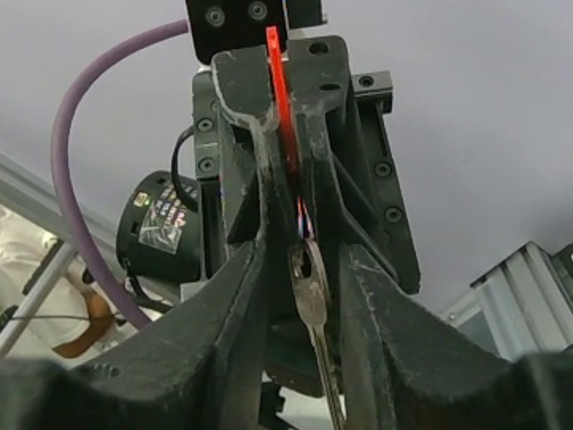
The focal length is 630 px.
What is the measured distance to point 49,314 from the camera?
132.3cm

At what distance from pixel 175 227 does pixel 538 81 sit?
445 mm

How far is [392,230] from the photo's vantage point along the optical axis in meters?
0.21

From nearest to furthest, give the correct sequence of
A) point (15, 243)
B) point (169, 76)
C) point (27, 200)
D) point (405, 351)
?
point (405, 351)
point (169, 76)
point (27, 200)
point (15, 243)

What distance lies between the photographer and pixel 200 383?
0.07 m

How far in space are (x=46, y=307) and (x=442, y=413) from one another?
4.498 ft

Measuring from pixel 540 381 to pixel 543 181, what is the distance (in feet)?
2.26

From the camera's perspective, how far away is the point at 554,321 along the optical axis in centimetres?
63.8

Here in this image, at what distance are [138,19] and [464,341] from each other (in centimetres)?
52.4

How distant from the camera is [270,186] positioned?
0.13m

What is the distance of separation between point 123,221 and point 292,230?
7.13 inches

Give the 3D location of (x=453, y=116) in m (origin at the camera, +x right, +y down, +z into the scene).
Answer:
(0.167, -0.099, 0.616)

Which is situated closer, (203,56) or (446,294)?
(203,56)

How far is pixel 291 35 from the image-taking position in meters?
0.27

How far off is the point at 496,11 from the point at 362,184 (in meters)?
0.42

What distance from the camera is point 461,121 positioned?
0.62 meters

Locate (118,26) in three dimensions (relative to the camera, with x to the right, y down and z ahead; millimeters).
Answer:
(-150, -168, 553)

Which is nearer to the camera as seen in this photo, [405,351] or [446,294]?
[405,351]

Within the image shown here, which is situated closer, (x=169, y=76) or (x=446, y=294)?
(x=169, y=76)

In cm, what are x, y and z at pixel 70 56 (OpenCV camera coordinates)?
(-19.6, -14.5, 56.9)

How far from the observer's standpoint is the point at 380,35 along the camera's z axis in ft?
1.85

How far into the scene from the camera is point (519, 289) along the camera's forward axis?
2.283 ft

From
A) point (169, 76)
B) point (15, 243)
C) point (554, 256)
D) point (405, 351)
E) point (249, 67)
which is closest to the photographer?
point (405, 351)
